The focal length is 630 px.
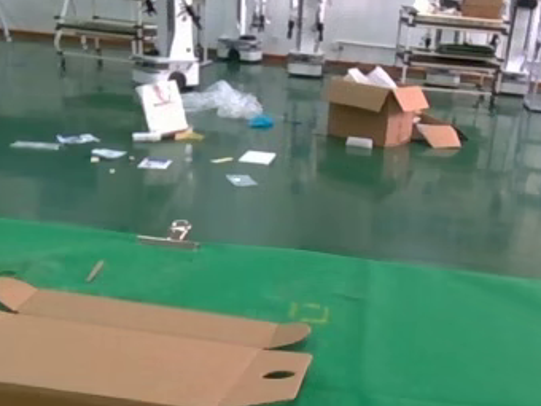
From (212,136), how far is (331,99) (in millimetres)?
837

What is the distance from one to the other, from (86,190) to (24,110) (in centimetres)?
161.0

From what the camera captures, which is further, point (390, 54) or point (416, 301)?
point (390, 54)

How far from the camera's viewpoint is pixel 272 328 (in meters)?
0.58

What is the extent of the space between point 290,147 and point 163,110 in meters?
0.82

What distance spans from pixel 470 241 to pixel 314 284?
2415 mm

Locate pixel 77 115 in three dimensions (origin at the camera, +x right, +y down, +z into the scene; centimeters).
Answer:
(-129.6, -58.1, 450.9)

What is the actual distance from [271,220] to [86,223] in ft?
2.67

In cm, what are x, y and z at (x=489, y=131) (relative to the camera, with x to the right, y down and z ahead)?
(175.8, -58.2, 493.7)

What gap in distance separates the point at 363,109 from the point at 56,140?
1918mm

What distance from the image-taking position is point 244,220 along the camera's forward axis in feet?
9.72

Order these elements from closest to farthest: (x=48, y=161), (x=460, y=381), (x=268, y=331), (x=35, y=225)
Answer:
(x=460, y=381), (x=268, y=331), (x=35, y=225), (x=48, y=161)

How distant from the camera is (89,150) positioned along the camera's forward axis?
379.5 centimetres

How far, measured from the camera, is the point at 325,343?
1.858 ft

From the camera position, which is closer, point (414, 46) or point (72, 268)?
point (72, 268)

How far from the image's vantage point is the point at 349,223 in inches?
118.71

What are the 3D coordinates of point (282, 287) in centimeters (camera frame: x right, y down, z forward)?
(1.3, 9.1, 67.2)

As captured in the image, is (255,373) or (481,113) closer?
(255,373)

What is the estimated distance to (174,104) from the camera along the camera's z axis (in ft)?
13.57

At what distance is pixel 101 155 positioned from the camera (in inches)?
145.98

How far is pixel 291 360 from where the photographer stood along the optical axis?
0.49 m

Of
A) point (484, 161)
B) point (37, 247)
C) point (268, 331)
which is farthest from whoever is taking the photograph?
point (484, 161)

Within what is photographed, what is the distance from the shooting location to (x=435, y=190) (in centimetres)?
354.3
